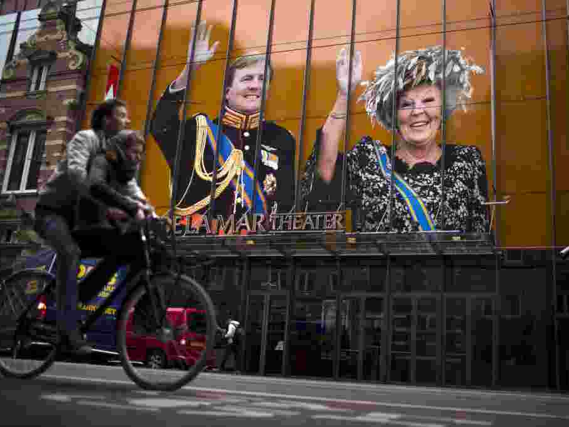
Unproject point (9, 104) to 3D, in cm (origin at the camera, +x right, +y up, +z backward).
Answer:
(-1151, 457, -2616)

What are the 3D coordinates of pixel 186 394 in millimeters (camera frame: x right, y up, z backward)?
(-599, -1102, -3803)

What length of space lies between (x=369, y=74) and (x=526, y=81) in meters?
4.92

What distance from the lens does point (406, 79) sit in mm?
19992

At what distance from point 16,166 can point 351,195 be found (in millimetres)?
14309

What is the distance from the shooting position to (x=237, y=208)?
2099 centimetres

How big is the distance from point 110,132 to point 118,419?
2020 millimetres

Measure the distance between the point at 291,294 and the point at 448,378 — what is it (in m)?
5.38

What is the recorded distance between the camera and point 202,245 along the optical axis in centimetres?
1974

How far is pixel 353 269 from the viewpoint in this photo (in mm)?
19354

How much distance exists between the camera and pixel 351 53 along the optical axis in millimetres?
20915

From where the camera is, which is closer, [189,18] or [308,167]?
[308,167]

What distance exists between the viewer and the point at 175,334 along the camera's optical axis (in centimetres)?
374

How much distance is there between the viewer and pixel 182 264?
12.7ft

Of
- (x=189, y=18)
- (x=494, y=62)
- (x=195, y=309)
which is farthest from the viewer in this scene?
(x=189, y=18)

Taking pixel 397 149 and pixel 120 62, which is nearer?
pixel 397 149

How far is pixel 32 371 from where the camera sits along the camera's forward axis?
165 inches

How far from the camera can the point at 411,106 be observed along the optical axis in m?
19.7

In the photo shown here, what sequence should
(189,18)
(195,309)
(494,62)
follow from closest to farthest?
(195,309) < (494,62) < (189,18)

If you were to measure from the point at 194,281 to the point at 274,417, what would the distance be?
1.04m

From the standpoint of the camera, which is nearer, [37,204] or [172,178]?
[37,204]

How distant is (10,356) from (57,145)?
21646 mm

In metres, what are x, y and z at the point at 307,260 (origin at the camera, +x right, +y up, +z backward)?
(0.74, -1.50, -19.90)
